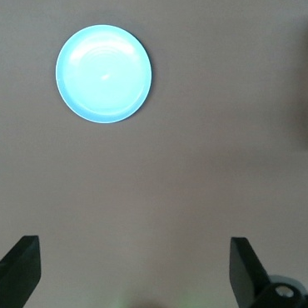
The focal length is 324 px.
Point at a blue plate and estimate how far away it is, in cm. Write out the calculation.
Pixel: (104, 73)
Edge pixels: (103, 25), (103, 123)
Size in the image = 123 − 25 = 98 px
Actual size ≈ 18.6 cm
Distance = focal length × actual size / size in the image = 324 × 18.6 / 98 = 61.5 cm
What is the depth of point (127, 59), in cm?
62.0
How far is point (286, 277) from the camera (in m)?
0.695
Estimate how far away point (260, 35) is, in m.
0.601
